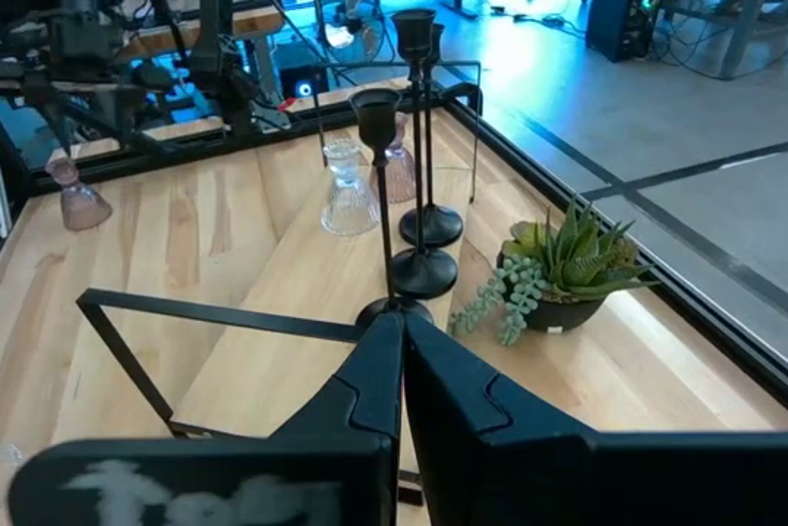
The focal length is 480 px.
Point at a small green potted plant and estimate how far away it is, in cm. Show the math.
Position in the image: (566, 264)
Endpoints: (470, 302), (634, 244)
Size in the image = sqrt((634 - 470)^2 + (302 - 244)^2) = 174 px
Physical size ≈ 14.9 cm
Depth = focal length * physical size / size in the image = 480 * 14.9 / 174 = 41.1 cm
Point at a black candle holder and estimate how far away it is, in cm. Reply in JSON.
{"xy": [374, 101], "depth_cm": 36.1}
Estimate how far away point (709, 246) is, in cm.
173.6
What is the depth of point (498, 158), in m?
0.716
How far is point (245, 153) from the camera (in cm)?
81.2
